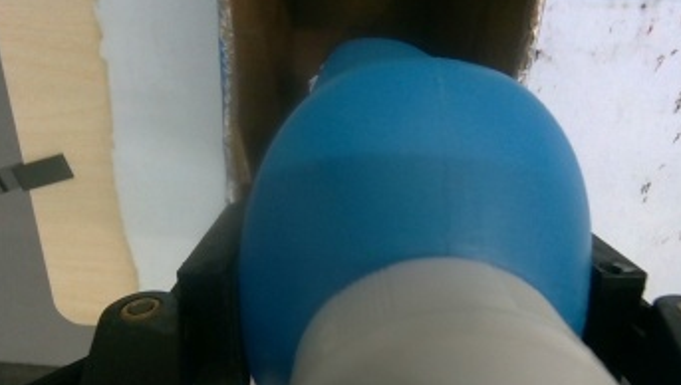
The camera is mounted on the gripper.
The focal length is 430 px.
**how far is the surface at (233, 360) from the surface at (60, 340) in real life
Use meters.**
1.356 m

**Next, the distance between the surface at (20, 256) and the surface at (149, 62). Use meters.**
1.033 m

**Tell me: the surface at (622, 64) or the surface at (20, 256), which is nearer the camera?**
The surface at (622, 64)

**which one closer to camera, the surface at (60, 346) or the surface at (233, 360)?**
The surface at (233, 360)

